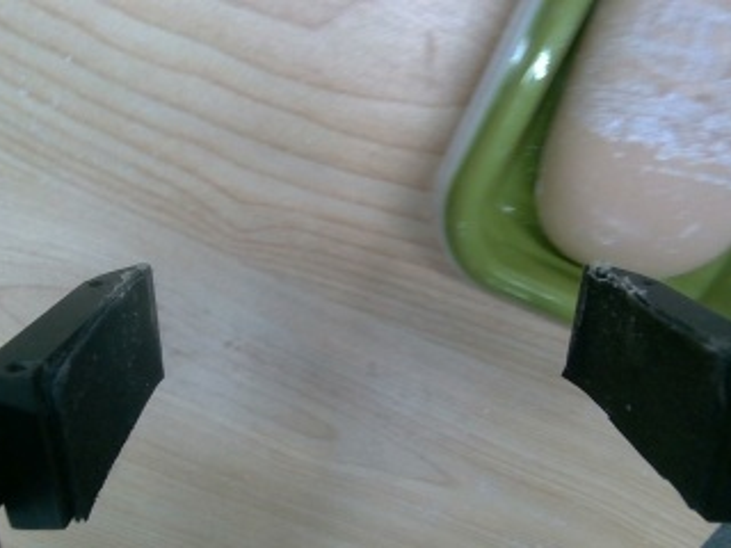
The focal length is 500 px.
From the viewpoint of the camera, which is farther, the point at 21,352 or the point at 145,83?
the point at 145,83

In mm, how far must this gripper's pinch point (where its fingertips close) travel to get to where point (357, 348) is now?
58

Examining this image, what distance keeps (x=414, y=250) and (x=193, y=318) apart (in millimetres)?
77

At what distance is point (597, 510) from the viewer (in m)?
0.189

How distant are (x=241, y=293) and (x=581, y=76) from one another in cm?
11.3

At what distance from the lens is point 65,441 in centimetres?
6.2

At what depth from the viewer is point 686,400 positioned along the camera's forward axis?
7.4 centimetres

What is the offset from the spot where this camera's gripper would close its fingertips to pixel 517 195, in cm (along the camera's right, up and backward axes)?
(3.5, 2.6, -1.3)

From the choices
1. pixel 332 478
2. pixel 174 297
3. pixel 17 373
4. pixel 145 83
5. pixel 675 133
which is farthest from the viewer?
pixel 332 478

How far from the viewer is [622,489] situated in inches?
7.34

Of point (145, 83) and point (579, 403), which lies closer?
point (145, 83)

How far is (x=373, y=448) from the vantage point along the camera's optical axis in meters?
0.180

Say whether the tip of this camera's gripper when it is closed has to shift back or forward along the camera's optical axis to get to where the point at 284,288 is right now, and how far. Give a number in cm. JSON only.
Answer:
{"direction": "forward", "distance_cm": 4.8}

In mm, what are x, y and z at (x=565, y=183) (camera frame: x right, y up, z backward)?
(46, 21, -118)

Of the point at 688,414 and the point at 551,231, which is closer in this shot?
the point at 688,414

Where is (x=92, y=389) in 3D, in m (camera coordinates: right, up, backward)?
(-0.039, -0.017, -0.069)

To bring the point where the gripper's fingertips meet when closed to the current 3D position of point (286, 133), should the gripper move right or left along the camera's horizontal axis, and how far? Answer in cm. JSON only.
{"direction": "left", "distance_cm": 2.6}

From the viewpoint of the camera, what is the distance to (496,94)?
4.36 inches

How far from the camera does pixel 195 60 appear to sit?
13.8cm

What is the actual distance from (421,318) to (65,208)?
0.119 meters

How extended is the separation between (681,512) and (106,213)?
0.229 m

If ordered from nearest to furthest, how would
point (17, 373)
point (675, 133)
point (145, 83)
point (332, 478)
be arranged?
point (17, 373), point (675, 133), point (145, 83), point (332, 478)

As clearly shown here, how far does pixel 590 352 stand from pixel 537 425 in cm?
9.2

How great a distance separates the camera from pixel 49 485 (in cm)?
6.1

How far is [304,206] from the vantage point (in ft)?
0.500

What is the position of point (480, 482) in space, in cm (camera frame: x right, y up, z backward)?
(4.2, -7.7, -18.5)

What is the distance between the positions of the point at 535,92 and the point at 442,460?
0.425ft
